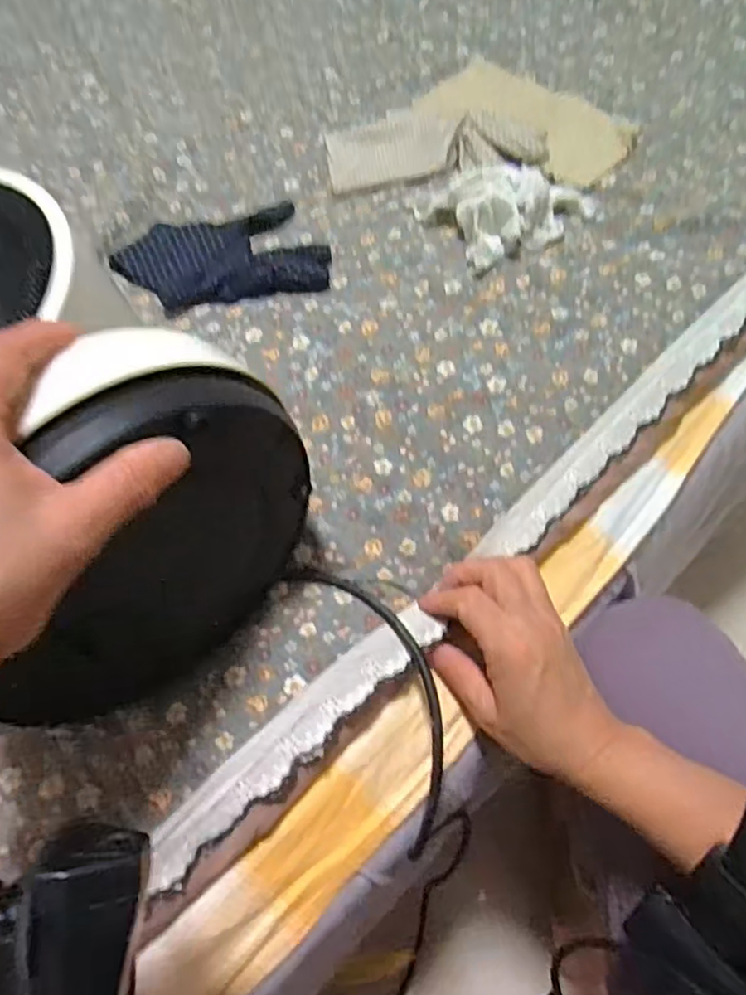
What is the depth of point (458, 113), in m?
0.548
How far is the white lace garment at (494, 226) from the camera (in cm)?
49.6
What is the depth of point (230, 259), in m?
0.490
